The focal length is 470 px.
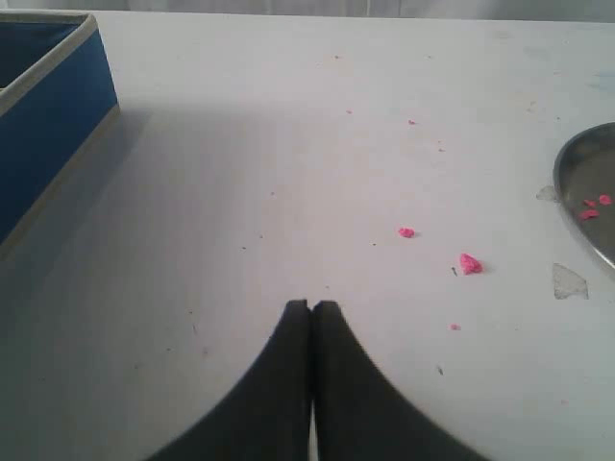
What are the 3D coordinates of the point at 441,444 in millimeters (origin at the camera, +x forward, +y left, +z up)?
(62, -18, -31)

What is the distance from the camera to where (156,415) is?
24.1 centimetres

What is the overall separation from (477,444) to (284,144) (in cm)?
27.7

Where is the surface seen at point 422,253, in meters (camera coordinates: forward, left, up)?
(0.326, -0.080, -0.030)

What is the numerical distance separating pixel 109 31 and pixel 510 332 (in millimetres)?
586

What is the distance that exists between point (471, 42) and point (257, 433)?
0.631 m

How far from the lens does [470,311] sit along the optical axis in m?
0.291

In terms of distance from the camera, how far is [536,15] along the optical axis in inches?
26.69

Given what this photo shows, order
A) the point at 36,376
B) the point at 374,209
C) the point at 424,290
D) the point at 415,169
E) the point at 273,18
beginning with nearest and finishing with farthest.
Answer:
the point at 36,376 → the point at 424,290 → the point at 374,209 → the point at 415,169 → the point at 273,18

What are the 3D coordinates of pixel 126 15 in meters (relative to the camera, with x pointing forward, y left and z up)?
(0.657, 0.248, 0.266)

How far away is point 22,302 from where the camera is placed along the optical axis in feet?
0.955

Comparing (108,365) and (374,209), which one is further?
(374,209)

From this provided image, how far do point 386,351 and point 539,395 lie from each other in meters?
0.081

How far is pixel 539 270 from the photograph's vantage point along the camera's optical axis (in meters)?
0.318

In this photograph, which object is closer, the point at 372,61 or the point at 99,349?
the point at 99,349

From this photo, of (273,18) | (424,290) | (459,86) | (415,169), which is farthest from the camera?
(273,18)

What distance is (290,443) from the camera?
62mm

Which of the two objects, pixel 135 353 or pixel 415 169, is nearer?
pixel 135 353

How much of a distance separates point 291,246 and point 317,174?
8.6 centimetres

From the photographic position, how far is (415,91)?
1.659 feet

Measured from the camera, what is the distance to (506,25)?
2.134 ft

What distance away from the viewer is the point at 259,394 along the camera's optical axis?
7.6cm

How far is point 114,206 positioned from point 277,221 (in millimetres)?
123
